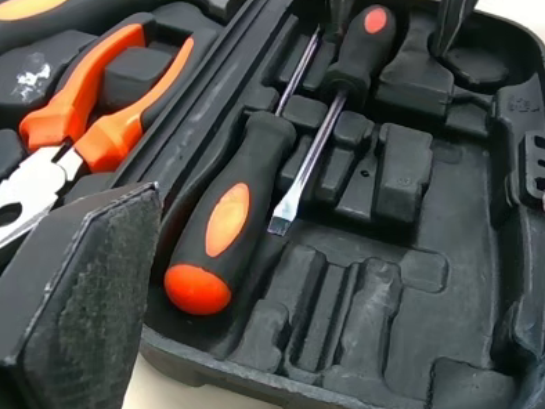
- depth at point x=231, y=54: 0.26 m
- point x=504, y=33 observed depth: 0.30 m
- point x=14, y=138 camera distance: 0.22 m
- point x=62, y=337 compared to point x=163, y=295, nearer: point x=62, y=337
